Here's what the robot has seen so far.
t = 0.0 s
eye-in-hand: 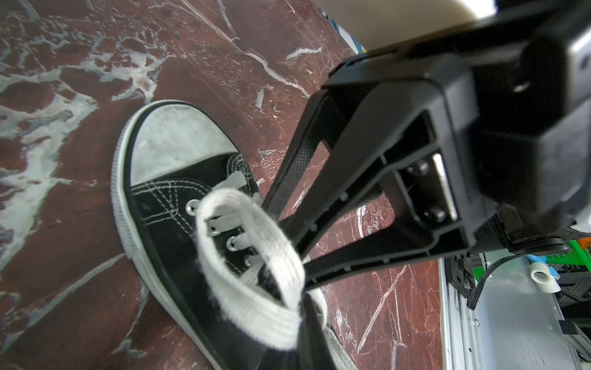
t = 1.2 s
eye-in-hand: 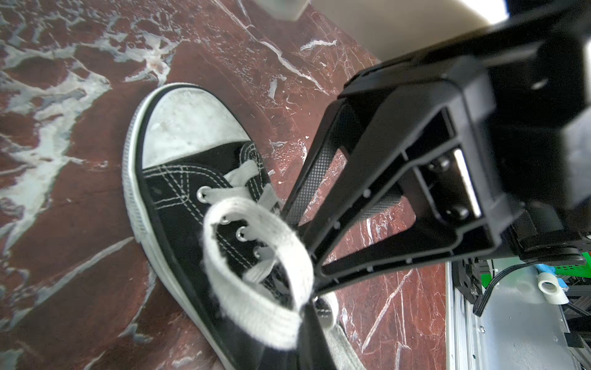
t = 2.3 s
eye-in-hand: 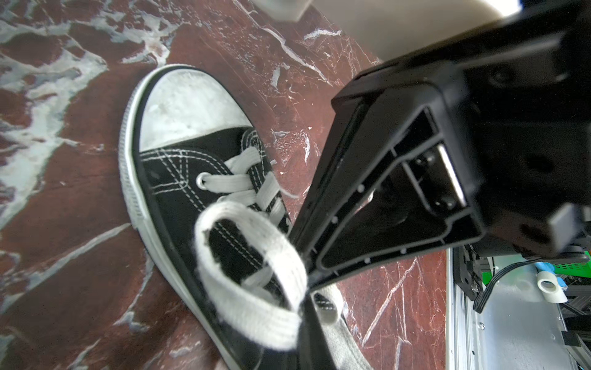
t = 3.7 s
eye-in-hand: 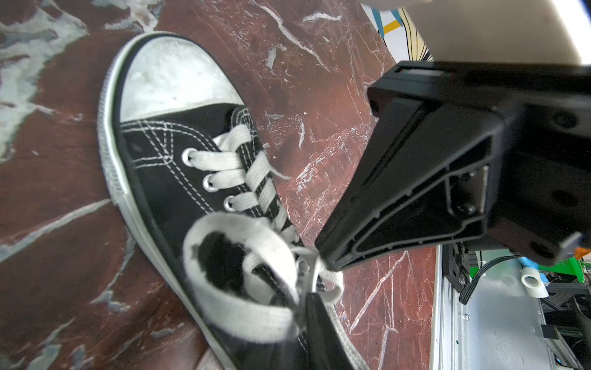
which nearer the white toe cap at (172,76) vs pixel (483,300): The white toe cap at (172,76)
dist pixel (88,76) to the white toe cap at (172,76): 5.9 centimeters
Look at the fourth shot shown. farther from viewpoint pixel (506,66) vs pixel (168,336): Pixel (168,336)
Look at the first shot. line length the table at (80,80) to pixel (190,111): 8.7 centimeters
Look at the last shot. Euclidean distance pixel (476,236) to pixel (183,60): 17.9 centimeters
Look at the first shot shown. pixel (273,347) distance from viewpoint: 6.4 centimeters
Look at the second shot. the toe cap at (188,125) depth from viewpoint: 12.9 centimeters
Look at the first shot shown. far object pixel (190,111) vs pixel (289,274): Pixel (190,111)
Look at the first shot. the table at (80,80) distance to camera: 15.2 centimeters
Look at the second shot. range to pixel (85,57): 14.6 centimeters
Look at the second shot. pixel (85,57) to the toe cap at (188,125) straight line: 9.8 centimeters
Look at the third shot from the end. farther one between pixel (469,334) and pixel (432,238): Pixel (469,334)
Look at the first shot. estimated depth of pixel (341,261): 8.3 centimeters
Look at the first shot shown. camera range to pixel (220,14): 27.0 centimeters
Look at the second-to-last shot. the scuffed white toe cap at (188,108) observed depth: 12.3 centimeters
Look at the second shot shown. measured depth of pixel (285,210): 10.7 centimeters
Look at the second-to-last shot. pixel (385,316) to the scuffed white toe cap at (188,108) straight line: 25.2 centimeters
